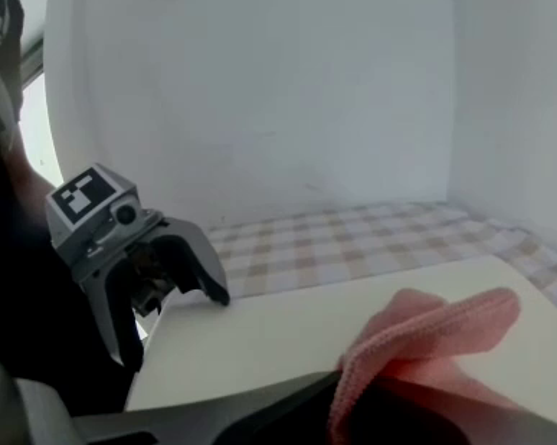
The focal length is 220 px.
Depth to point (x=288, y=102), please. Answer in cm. Estimated at 50.8 cm.
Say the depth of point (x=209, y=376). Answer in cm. 12.4 cm.
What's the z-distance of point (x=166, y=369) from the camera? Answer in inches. 5.3 in.
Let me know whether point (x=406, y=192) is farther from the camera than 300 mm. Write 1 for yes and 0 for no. 1
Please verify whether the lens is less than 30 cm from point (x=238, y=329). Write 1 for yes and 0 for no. 1
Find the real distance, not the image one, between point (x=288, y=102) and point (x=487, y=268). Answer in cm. Approximately 52.1 cm.
